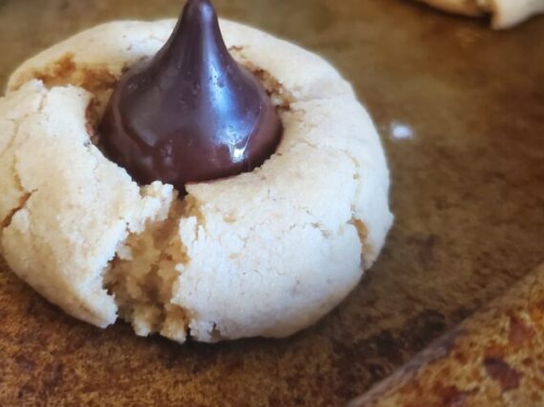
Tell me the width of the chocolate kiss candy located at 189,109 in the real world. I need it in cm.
Approximately 1.8 cm
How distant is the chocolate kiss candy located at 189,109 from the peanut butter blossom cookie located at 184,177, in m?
Approximately 0.008 m
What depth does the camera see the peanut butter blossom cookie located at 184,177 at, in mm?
Approximately 165 mm
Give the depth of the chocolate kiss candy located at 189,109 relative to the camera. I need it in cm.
Approximately 16.4 cm
